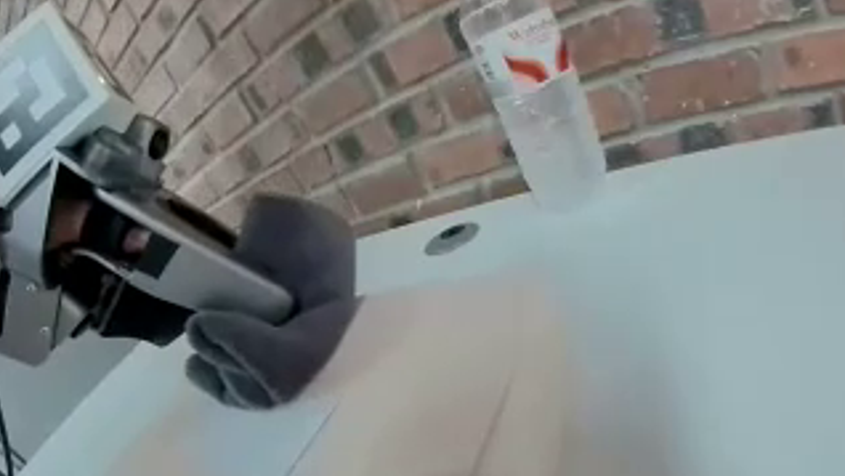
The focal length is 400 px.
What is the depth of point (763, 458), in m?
0.117
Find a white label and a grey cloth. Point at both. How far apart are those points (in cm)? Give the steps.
White label: pixel (519, 54), depth ≈ 25.5 cm
Grey cloth: pixel (248, 362), depth ≈ 17.6 cm
Offset in the image plane ≈ 24.9 cm
Depth offset = 25.5 − 17.6 = 7.9 cm
Straight-line distance = √(offset in the image plane² + depth offset²) = √(24.9² + 7.9²) = 26.1 cm
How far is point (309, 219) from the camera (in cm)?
20.3
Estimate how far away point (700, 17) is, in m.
0.255
